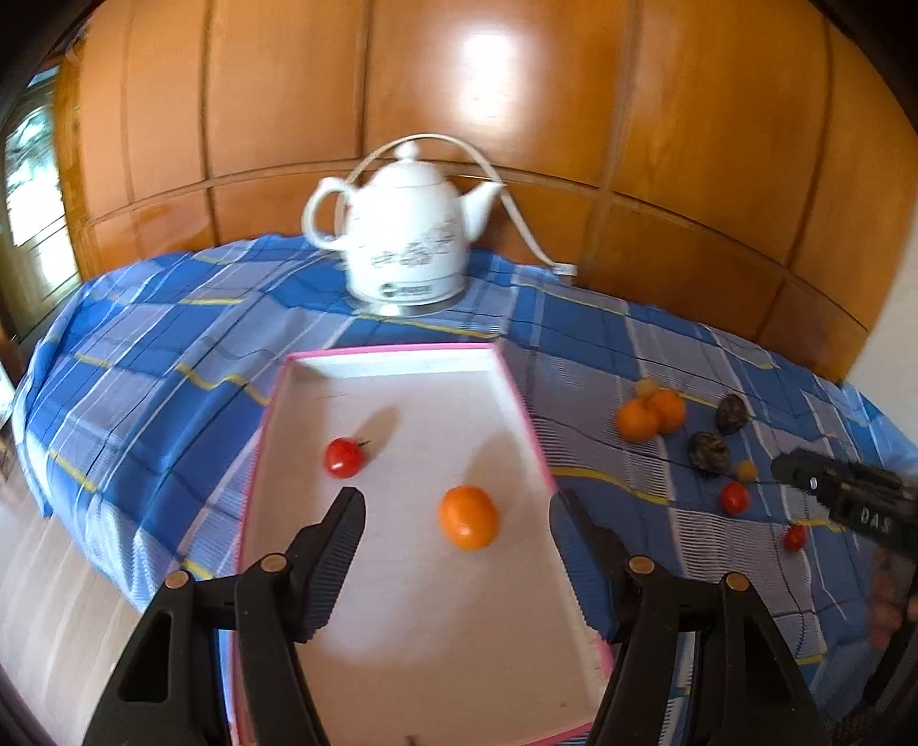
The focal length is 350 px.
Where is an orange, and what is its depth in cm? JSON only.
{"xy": [470, 519], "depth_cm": 18.8}
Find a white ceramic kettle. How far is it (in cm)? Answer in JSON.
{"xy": [409, 229], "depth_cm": 33.5}
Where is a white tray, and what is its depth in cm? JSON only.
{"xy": [444, 646], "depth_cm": 15.7}
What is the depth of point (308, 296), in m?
0.413
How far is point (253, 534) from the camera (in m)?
0.174
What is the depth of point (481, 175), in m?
0.454
